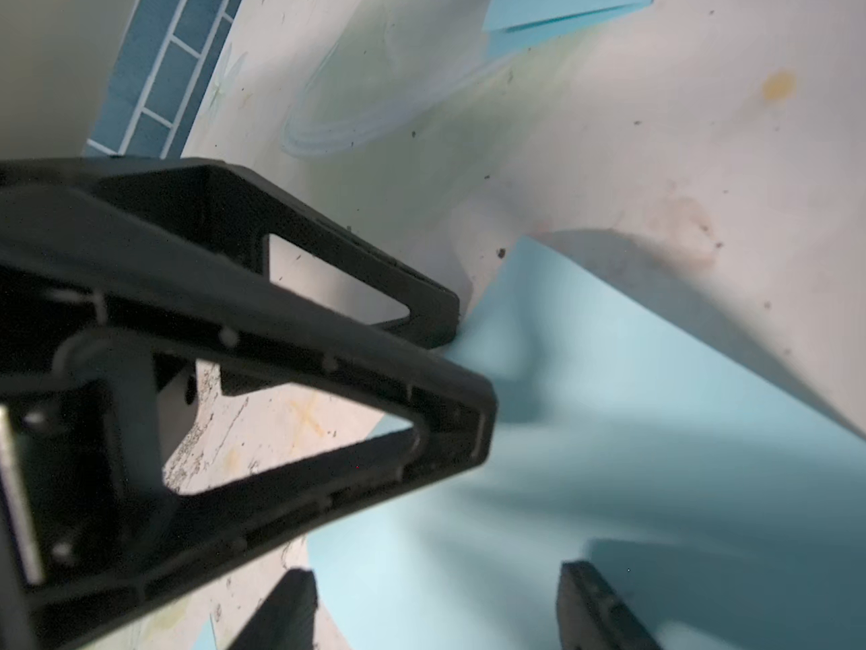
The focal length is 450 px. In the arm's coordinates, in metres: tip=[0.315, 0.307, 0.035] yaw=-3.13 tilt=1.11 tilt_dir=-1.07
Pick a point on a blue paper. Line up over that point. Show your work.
Blue paper: at (794, 563)
Going straight down, the gripper lands at: (497, 580)
Gap right in the picture ≈ 0.060 m
Gap up in the picture ≈ 0.004 m
Picture right, in the arm's axes = (cos(yaw), sin(yaw)) = (cos(-3.13), sin(-3.13)) = (-1.000, -0.012)
Picture up, in the arm's axes = (-sin(yaw), cos(yaw)) = (0.012, -1.000)
Move = gap right × picture right + gap up × picture up = 0.060 × (-1.000, -0.012) + 0.004 × (0.012, -1.000) = (-0.060, -0.005) m
Goal = tip + move = (0.315, 0.307) + (-0.060, -0.005) = (0.255, 0.302) m
Distance to move = √((-0.060)² + (-0.005)²) = 0.060 m
Lined up before the move (within 0.02 m)? 0.060 ≥ 0.02, so no
